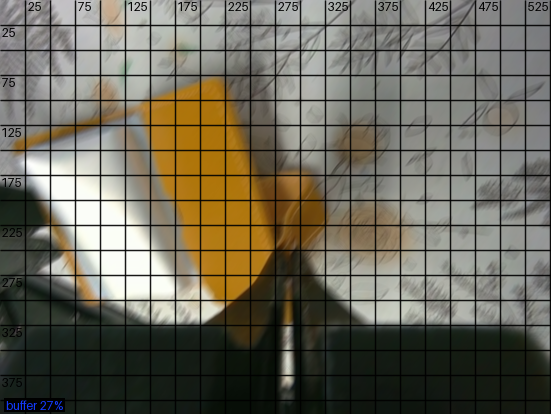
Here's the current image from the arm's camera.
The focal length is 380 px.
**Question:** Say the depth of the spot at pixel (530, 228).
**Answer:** Approximately 124mm.

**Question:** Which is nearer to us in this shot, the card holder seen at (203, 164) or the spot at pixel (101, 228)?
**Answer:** The card holder seen at (203, 164).

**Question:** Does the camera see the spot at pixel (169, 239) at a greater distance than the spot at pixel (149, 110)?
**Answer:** Yes.

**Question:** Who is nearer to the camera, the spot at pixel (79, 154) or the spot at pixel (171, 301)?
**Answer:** The spot at pixel (79, 154).

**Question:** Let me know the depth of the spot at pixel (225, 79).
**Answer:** Approximately 160mm.

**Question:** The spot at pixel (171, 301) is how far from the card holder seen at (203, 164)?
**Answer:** Approximately 129mm.

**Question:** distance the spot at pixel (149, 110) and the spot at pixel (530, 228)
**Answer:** Approximately 148mm.

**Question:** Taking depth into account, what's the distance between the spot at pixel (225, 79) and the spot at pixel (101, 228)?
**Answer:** Approximately 88mm.

